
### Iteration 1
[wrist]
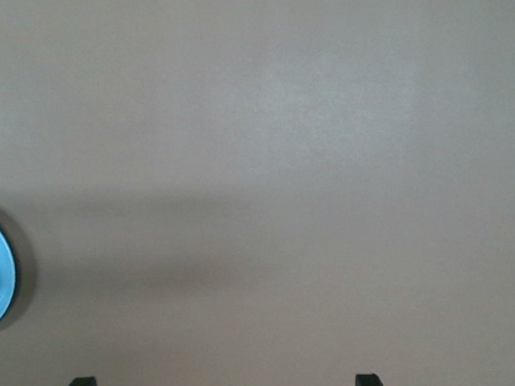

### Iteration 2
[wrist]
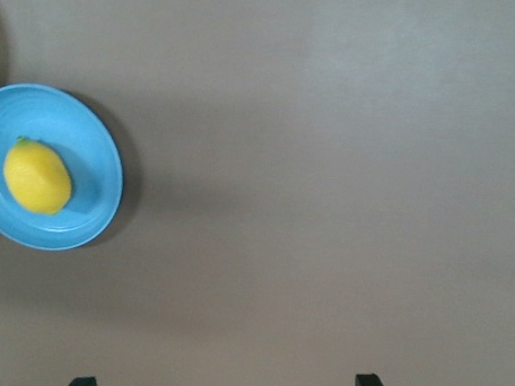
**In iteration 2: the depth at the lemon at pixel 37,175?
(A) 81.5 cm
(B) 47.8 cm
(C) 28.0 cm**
B


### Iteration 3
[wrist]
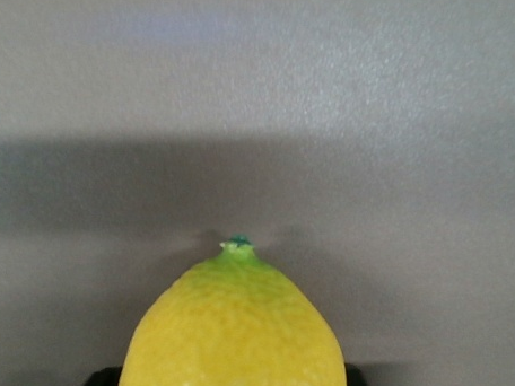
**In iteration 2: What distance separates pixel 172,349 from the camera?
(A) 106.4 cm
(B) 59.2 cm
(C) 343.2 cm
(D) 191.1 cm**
B

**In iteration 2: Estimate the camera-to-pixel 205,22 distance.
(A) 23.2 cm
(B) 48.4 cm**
B

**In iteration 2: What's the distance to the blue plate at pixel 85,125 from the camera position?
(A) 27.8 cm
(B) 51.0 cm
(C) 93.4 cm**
B

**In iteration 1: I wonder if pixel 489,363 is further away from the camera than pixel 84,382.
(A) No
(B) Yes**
B

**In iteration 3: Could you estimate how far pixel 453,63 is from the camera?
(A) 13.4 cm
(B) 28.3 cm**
A

